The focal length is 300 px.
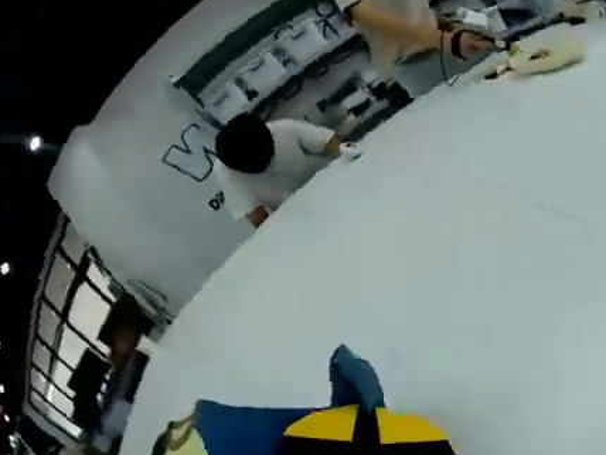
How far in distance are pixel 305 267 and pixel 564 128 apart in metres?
0.45

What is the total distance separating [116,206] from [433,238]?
2950 mm

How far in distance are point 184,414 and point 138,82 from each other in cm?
297.3

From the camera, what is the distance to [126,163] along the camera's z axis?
99.24 inches

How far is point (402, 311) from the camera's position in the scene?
25.3 centimetres

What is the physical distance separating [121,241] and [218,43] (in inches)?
76.09

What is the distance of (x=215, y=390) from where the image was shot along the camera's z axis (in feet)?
1.38

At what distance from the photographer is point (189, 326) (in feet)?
2.86

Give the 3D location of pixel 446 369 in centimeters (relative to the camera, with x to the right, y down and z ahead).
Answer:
(9.9, 9.8, 17.4)

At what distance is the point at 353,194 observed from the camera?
1.969 feet

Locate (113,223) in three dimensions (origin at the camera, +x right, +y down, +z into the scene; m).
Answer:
(-1.849, -0.107, 2.487)

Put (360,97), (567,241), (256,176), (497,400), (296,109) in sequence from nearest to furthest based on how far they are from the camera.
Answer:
(497,400)
(567,241)
(256,176)
(360,97)
(296,109)

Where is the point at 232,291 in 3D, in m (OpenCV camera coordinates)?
(-0.183, 0.158, 0.741)

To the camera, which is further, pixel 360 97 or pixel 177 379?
pixel 360 97

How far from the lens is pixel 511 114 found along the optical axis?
1.230 feet

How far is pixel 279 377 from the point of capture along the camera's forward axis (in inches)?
12.57

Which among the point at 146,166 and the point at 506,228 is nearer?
the point at 506,228

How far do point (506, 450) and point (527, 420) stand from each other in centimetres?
2.1

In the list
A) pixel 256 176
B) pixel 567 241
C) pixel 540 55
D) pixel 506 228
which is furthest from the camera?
pixel 256 176

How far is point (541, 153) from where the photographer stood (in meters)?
0.26

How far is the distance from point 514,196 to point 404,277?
0.476 feet

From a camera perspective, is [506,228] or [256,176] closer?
[506,228]

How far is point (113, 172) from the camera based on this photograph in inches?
97.55
